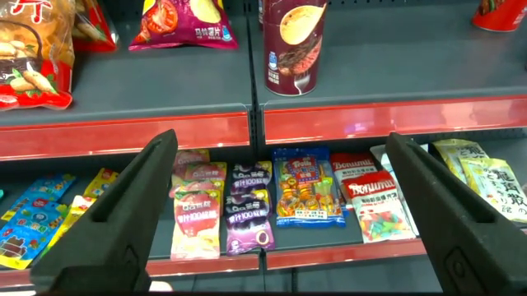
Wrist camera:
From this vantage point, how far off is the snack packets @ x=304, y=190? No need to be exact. Approximately 68 cm
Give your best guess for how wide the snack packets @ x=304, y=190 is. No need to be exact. Approximately 15 cm
